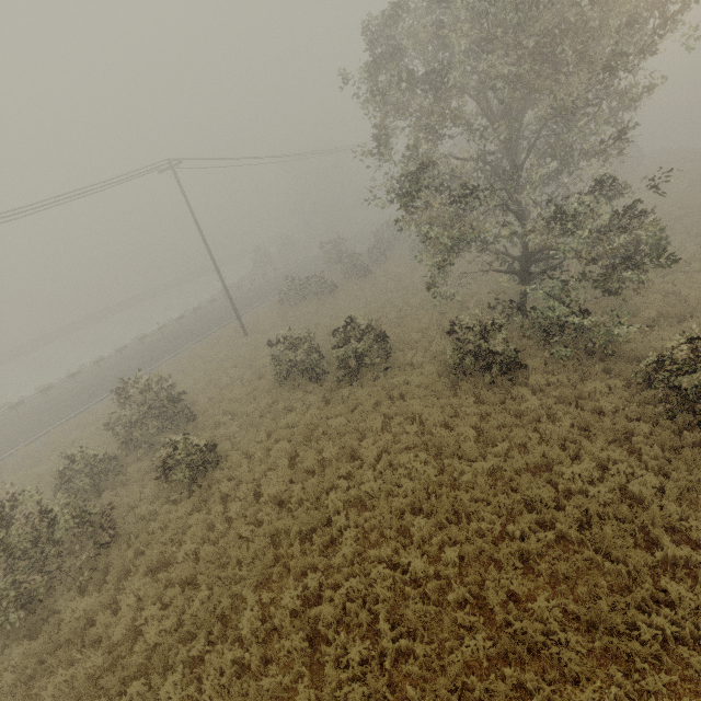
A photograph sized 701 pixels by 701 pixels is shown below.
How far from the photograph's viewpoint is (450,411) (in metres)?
12.6

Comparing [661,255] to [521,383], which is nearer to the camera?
[661,255]

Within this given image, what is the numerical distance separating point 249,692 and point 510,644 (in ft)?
17.5

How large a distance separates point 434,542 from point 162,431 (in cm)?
1289

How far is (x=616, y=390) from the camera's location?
11.1 meters

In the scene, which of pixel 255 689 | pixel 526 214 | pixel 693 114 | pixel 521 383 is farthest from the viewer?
pixel 693 114

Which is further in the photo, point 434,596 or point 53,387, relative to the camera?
point 53,387

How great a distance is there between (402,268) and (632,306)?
17371 mm

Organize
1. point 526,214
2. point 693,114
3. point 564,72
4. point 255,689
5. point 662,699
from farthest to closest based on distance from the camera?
point 693,114 > point 526,214 > point 564,72 > point 255,689 > point 662,699

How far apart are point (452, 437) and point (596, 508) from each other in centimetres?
393

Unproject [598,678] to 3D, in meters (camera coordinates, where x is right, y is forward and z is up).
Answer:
(4.24, 6.00, -5.61)

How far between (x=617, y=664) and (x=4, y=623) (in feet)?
46.7

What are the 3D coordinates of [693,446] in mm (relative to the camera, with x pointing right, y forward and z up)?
(8917, 9102, -2489)

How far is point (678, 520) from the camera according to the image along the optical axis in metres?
7.69

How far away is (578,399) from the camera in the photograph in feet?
38.4

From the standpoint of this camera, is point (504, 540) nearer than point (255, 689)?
No

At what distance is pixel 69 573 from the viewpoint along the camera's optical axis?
35.7 ft

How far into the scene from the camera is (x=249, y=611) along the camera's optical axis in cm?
821

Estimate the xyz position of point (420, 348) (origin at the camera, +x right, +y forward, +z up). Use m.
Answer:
(3.41, 17.17, 0.08)
